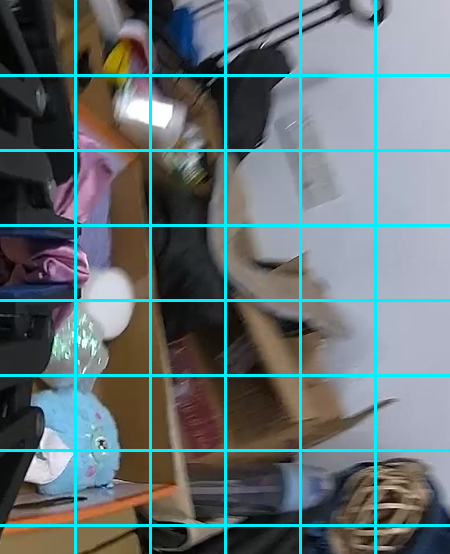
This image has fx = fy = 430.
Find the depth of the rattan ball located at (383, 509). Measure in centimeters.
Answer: ~63.7 centimeters.
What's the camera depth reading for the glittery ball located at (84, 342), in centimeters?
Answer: ~29.2 centimeters.
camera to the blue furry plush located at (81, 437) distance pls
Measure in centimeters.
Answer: ~28.7 centimeters.
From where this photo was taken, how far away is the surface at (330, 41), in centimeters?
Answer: ~101.4 centimeters.
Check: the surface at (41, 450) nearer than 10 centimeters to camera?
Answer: No.
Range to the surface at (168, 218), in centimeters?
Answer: ~49.9 centimeters.
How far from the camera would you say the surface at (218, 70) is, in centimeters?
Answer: ~85.0 centimeters.
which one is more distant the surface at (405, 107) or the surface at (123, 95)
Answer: The surface at (405, 107).
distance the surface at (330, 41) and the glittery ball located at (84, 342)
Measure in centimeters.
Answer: ~107.1 centimeters.
